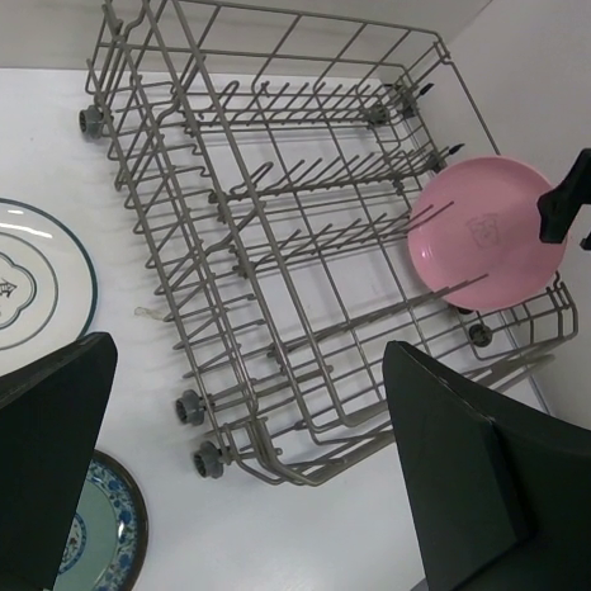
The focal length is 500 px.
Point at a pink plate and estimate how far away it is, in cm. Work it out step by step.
Location: (482, 232)
Opposite edges: (466, 161), (501, 308)
Size in pixels = √((501 - 466)² + (308 - 161)²) = 151 px
True size ≈ 19.4 cm
Distance from the camera = focal length · true size / size in pixels = 500 · 19.4 / 151 = 64.2 cm
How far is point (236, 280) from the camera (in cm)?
56.3
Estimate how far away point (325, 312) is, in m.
0.61
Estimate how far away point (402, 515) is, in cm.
58.1
